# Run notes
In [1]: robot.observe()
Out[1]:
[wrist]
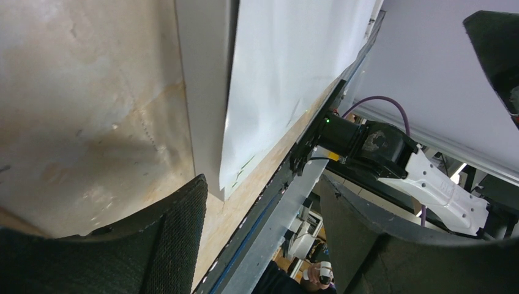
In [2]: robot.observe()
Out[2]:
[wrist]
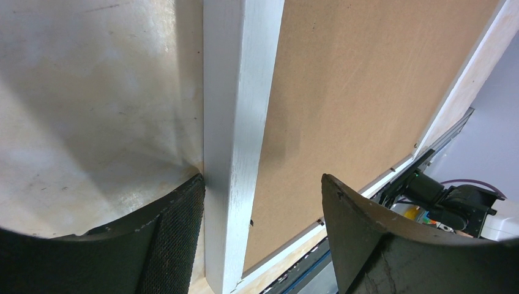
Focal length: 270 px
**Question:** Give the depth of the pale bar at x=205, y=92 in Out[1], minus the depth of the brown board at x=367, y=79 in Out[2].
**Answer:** -7.4 cm

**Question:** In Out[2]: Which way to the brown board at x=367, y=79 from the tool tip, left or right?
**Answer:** Right

